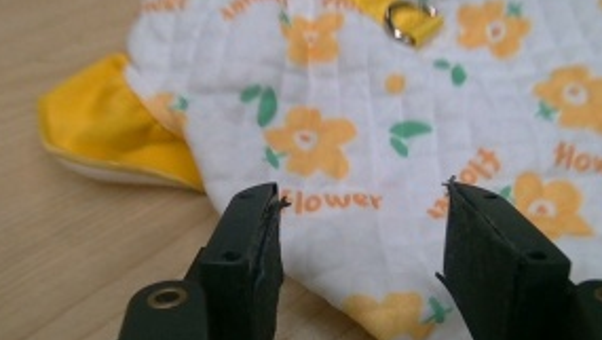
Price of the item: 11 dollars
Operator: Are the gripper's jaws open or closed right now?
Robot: The gripper's jaws are open.
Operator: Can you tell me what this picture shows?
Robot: A white quilted fabric item printed with orange flowers, green leaves and orange lettering, with yellow parts attached, lies on a wooden-looking surface in front of two black gripper fingers.
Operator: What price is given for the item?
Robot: The price given is 11 dollars.
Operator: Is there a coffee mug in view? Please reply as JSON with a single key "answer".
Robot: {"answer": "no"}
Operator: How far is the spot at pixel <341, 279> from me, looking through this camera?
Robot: ~125 mm.
